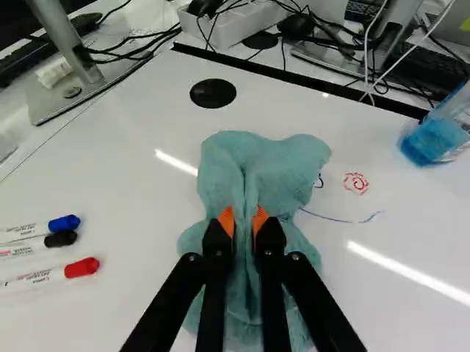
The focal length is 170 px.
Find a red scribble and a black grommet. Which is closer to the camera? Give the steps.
Red scribble: at (356, 182), depth ~ 24.7 cm
Black grommet: at (213, 94), depth ~ 33.5 cm
Compare the depths: 24.7 < 33.5
Closer to the camera: red scribble
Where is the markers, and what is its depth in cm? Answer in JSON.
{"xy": [47, 277], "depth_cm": 17.4}
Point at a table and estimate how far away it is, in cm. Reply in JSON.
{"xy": [139, 197], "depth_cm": 23.5}
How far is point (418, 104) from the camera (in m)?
0.316
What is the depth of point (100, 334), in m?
0.164
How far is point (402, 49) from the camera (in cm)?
35.4
